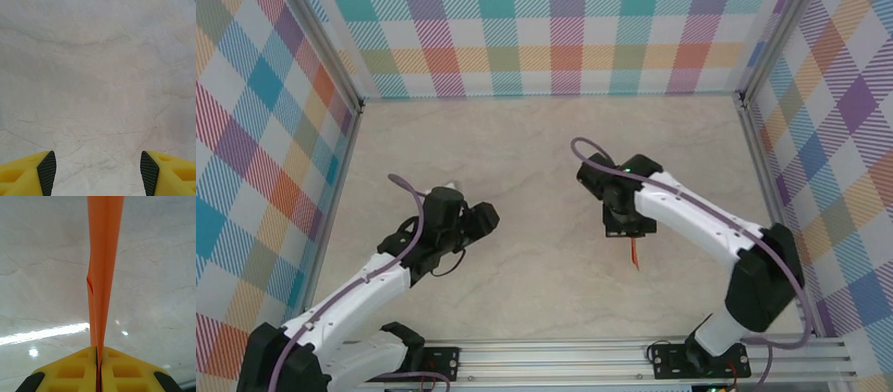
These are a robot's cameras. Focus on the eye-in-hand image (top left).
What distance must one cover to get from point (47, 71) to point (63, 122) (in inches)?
2.77

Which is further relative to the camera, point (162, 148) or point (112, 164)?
point (162, 148)

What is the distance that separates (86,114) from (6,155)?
11.1 cm

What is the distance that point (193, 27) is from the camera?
47.4cm

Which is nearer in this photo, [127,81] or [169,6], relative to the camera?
[127,81]

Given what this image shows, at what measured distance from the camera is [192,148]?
1.268ft

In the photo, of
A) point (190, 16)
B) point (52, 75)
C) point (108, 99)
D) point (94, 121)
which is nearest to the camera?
point (52, 75)

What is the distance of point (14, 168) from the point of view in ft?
0.224

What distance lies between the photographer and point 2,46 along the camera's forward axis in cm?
18.2

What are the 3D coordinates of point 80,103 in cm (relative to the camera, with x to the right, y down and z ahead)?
(-2.5, 0.8, 23.0)

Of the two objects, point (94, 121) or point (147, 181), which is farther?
point (94, 121)

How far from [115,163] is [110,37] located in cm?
21.1

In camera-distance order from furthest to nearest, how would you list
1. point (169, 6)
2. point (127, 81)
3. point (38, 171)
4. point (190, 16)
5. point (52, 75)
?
point (190, 16) > point (169, 6) > point (127, 81) > point (52, 75) > point (38, 171)

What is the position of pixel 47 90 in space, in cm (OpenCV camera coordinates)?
(-6.5, -1.0, 20.6)

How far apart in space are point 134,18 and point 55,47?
0.630 ft

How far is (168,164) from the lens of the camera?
71 mm

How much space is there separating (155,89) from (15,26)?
0.270 m

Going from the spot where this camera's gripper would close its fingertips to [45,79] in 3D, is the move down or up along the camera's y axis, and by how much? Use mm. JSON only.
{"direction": "up", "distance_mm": 59}

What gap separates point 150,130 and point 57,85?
197 millimetres

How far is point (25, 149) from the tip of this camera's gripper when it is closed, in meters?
0.124

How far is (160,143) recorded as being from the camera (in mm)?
321

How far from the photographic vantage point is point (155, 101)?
0.328 m

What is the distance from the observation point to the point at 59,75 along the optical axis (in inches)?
8.57

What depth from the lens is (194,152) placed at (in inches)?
15.37

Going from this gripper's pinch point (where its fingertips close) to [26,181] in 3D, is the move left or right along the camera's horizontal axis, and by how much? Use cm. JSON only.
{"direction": "left", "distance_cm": 2.7}

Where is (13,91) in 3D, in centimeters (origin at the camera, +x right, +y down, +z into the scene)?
(-9.7, -0.8, 18.3)

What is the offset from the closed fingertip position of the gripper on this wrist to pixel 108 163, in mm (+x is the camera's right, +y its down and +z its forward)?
(17, 65, 152)
